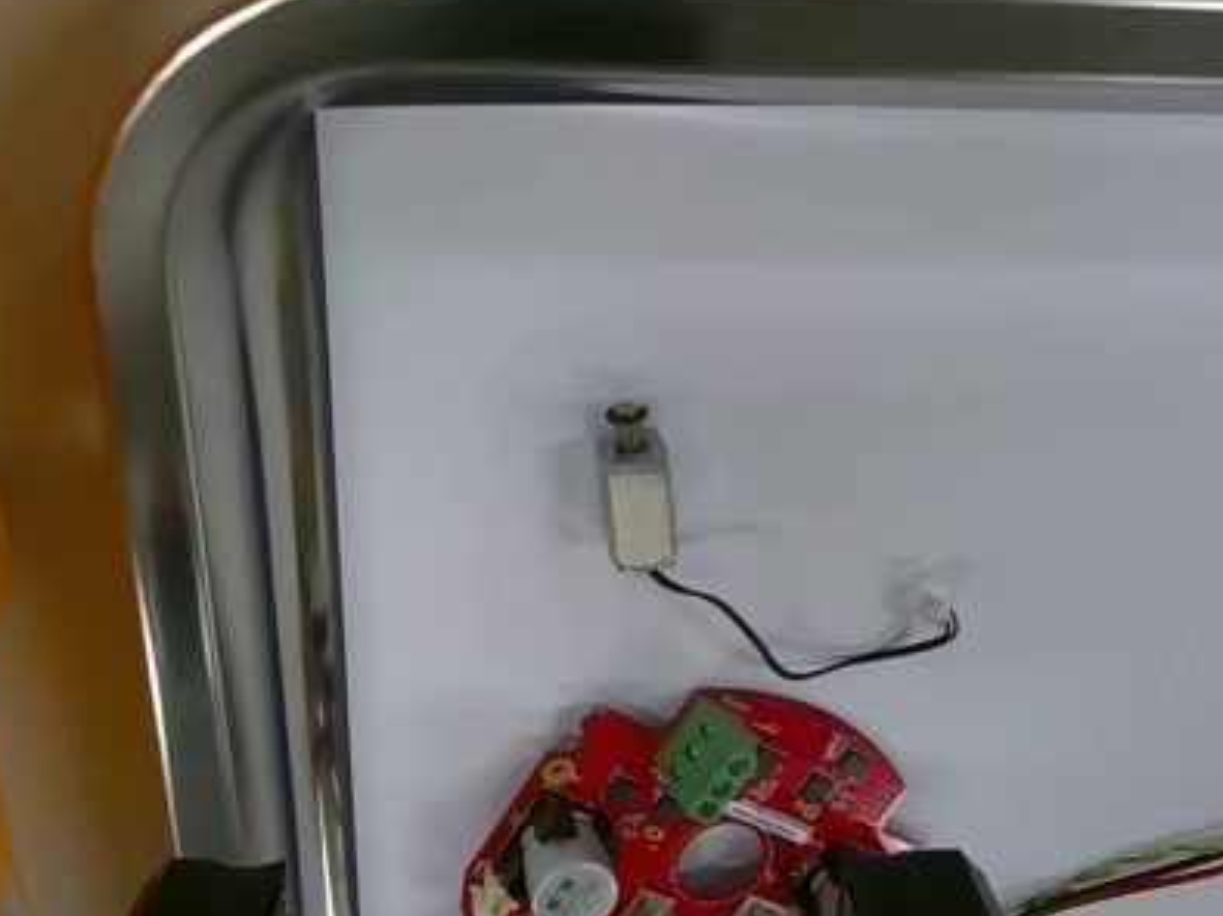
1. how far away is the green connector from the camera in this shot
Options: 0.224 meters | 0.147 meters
0.224 meters
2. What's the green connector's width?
0.018 meters
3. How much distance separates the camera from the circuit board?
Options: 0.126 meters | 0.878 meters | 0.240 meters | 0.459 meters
0.240 meters
